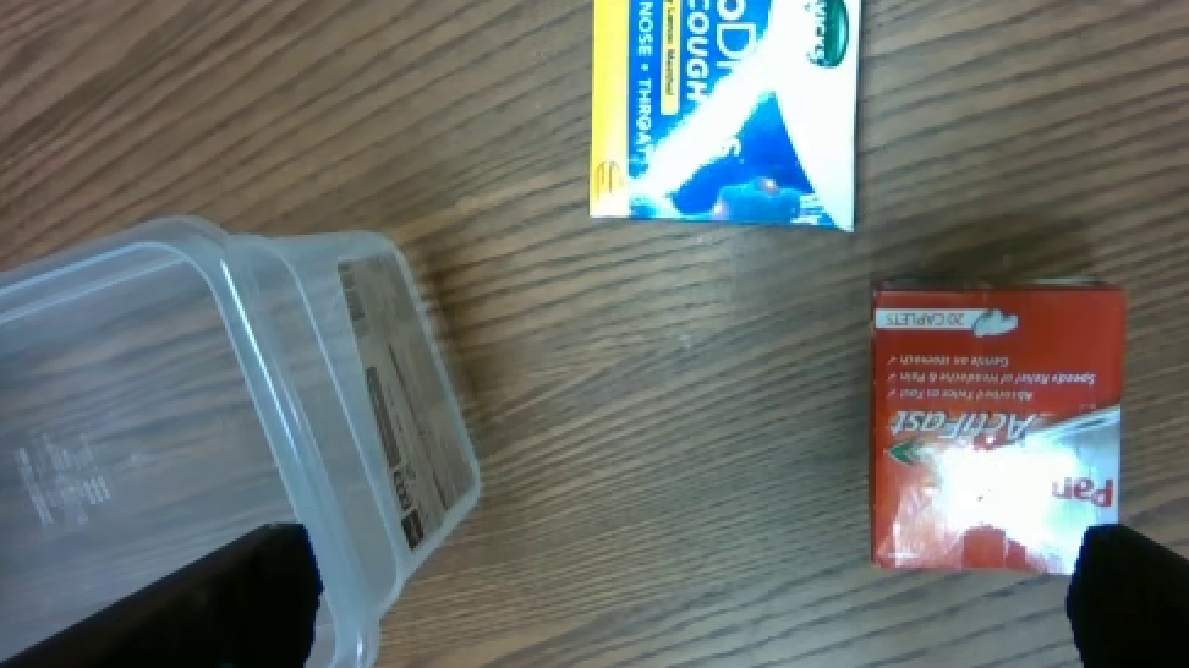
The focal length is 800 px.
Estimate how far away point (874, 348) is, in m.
0.24
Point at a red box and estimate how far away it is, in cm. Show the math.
Location: (996, 358)
Opposite edges: (998, 289), (998, 568)
Size in pixels = 568 - 289 = 279 px
Real size ≈ 8.4 cm
Depth = focal length * real size / size in pixels = 800 * 8.4 / 279 = 24.1 cm
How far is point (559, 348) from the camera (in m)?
0.29
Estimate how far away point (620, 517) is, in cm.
29.3
